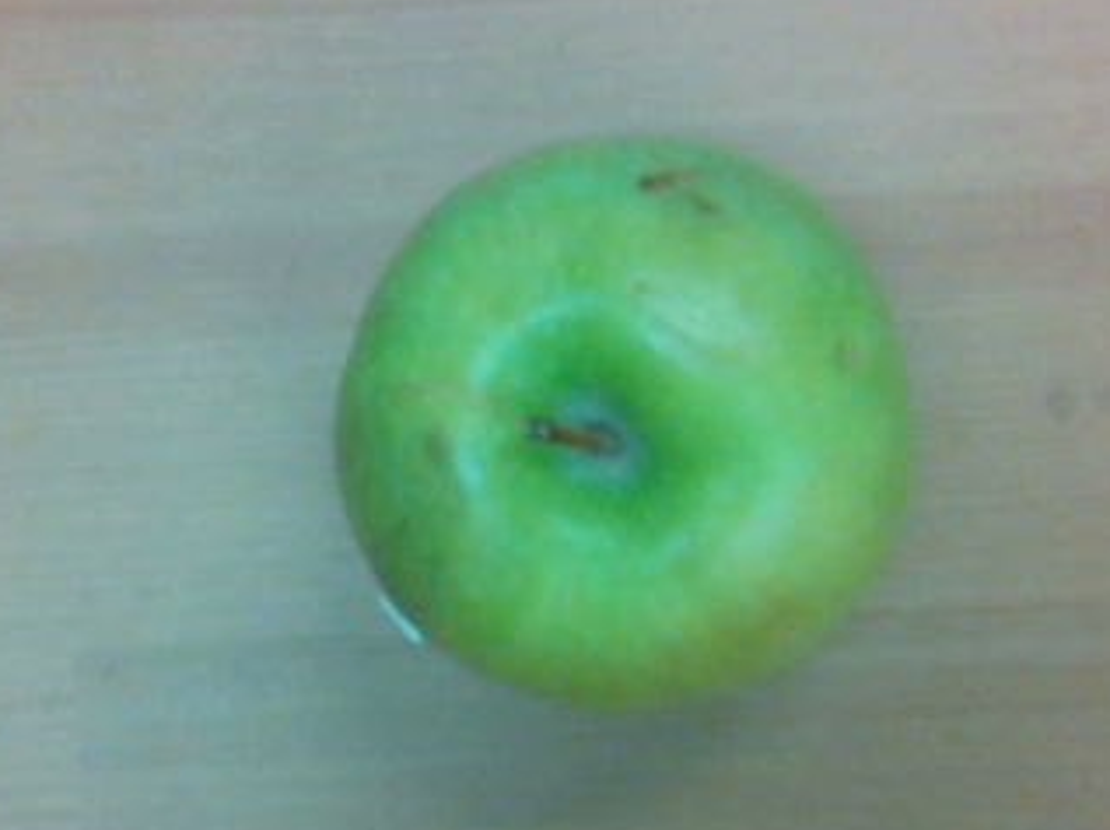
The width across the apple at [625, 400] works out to 68 mm.
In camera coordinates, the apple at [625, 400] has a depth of 244 mm.
